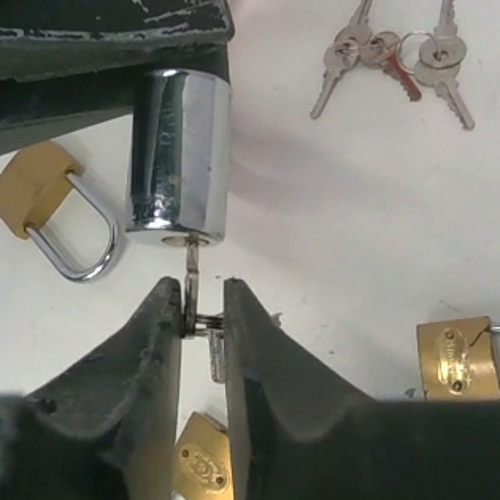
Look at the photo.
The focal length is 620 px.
Quick check: width of the chrome cylinder at (180, 167)? Roughly is fine.
roughly 2 cm
How much distance separates the camera from the chrome cylinder at (180, 167)? Roughly is fine.
roughly 15 cm
What's the span of the chrome cylinder at (180, 167) along its longest direction? Roughly is fine.
roughly 4 cm
